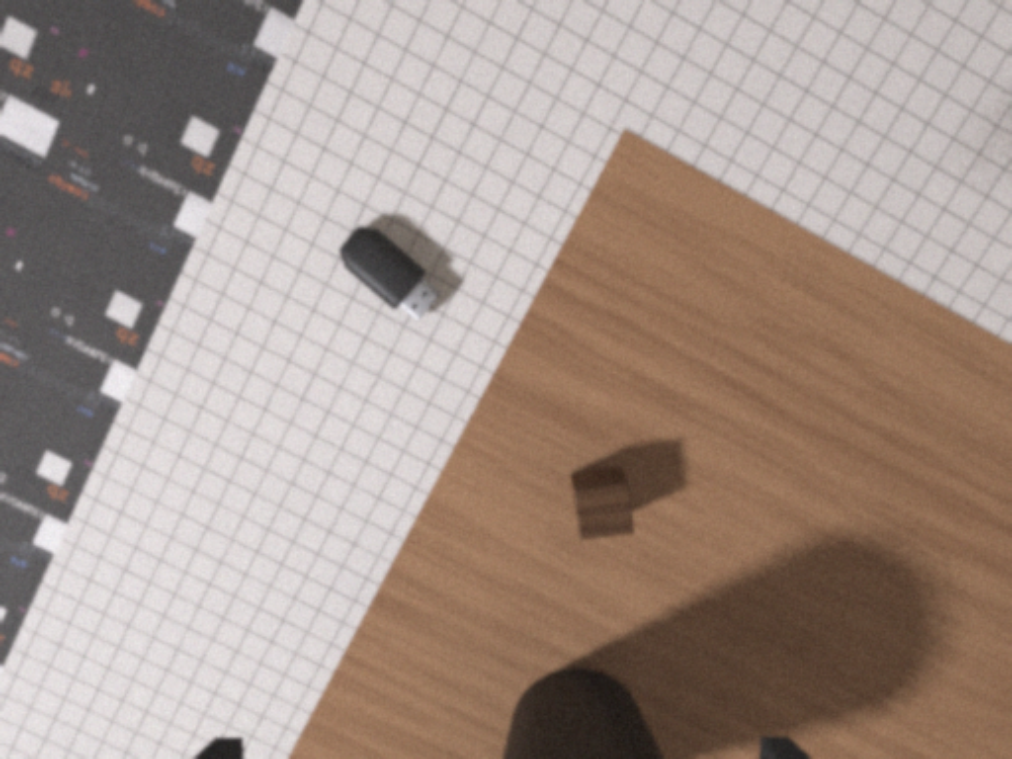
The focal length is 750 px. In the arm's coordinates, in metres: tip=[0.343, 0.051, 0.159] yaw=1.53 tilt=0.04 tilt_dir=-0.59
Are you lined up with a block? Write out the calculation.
Block: at (601, 503)
Spot straight below the gripper: (511, 456)
Offset right in the picture ≈ 0.035 m
Offset up in the picture ≈ -0.012 m
Picture right, in the arm's axes = (cos(yaw), sin(yaw)) = (cos(1.53), sin(1.53)) = (0.041, 0.999)
Picture up, in the arm's axes = (-sin(yaw), cos(yaw)) = (-0.999, 0.041)
Move = offset right × picture right + offset up × picture up = 0.035 × (0.041, 0.999) + (-0.012) × (-0.999, 0.041) = (0.013, 0.034) m
Goal = tip + move = (0.343, 0.051) + (0.013, 0.034) = (0.356, 0.085) m
Distance to move = √(0.013² + 0.034²) = 0.036 m
Lined up (within 0.02 m)? 0.036 ≥ 0.02, so no
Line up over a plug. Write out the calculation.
Plug: at (388, 271)
Spot straight below the gripper: (511, 456)
Offset right in the picture ≈ -0.047 m
Offset up in the picture ≈ 0.075 m
Picture right, in the arm's axes = (cos(yaw), sin(yaw)) = (cos(1.53), sin(1.53)) = (0.041, 0.999)
Picture up, in the arm's axes = (-sin(yaw), cos(yaw)) = (-0.999, 0.041)
Move = offset right × picture right + offset up × picture up = -0.047 × (0.041, 0.999) + 0.075 × (-0.999, 0.041) = (-0.077, -0.044) m
Goal = tip + move = (0.343, 0.051) + (-0.077, -0.044) = (0.266, 0.007) m
Distance to move = √((-0.077)² + (-0.044)²) = 0.089 m
Already lined up (within 0.02 m)? 0.089 ≥ 0.02, so no
